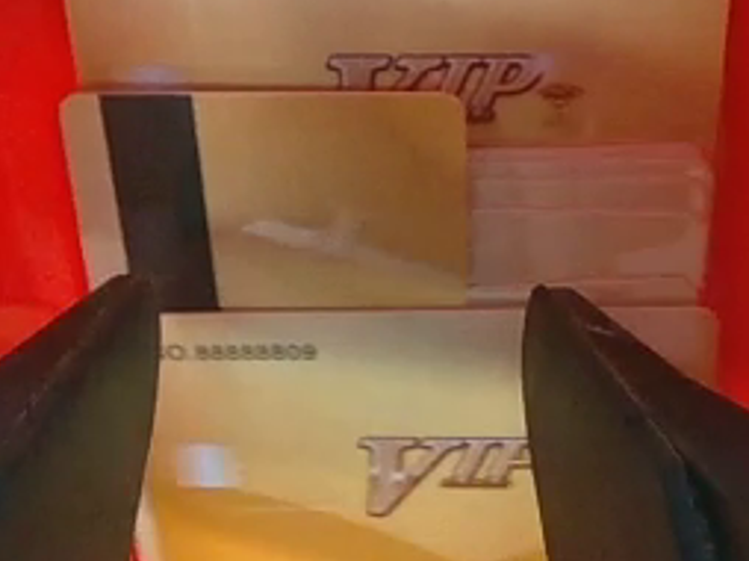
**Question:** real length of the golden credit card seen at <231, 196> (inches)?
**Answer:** Around 1.9 inches long.

